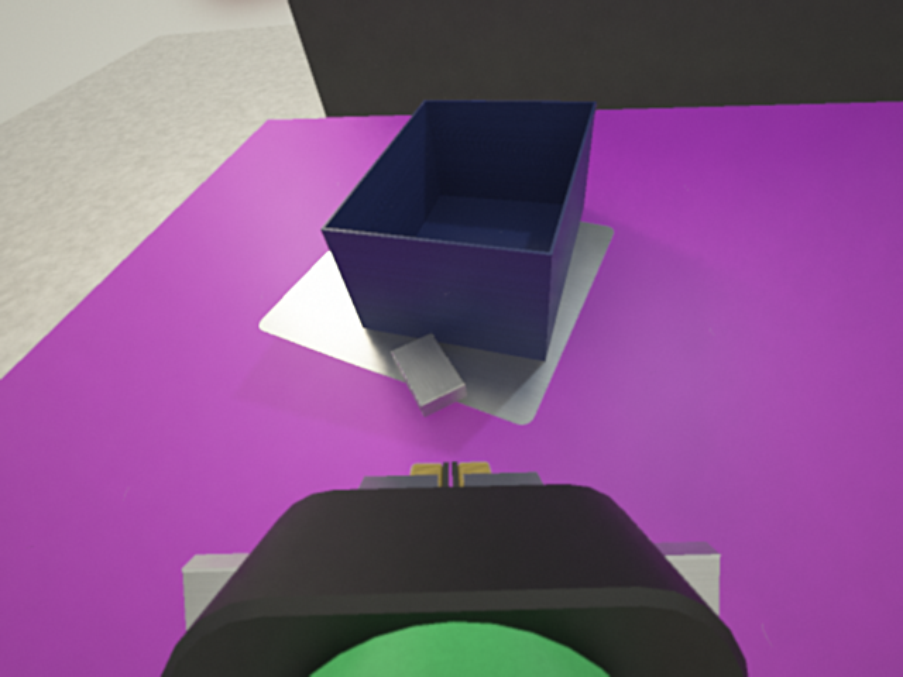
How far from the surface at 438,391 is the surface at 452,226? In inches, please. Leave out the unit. 8
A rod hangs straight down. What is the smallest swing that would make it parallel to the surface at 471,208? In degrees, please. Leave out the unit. 90
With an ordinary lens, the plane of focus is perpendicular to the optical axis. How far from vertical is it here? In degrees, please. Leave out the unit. 49
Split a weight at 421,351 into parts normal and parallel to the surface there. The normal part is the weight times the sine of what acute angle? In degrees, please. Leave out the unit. 90
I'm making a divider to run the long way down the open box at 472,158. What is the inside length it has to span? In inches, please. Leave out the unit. 8
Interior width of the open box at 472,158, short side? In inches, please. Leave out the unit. 6
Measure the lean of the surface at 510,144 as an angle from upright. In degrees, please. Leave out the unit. 0
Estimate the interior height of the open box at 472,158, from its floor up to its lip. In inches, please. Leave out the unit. 4
